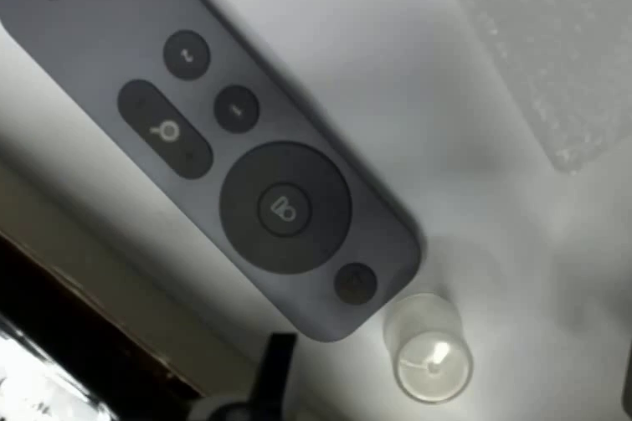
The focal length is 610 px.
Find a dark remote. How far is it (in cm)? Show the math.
Pixel: (136, 47)
Opposite edges: (153, 180), (269, 69)
Apparent span = √((269 - 153)² + (180 - 69)²) = 161 px
True span ≈ 4.6 cm
Depth = focal length · true span / apparent span = 610 · 4.6 / 161 = 17.4 cm
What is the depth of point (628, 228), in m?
0.185
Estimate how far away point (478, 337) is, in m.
0.195
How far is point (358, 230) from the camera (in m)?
0.182
